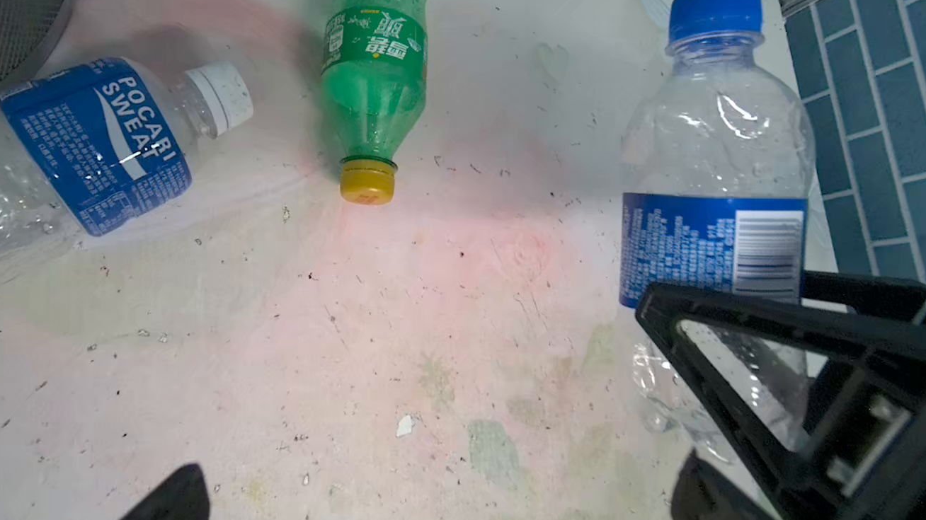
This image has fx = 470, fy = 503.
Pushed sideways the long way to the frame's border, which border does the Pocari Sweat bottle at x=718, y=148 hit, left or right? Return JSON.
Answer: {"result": "left"}
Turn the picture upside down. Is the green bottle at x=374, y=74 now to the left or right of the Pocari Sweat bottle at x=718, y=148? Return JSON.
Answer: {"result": "right"}
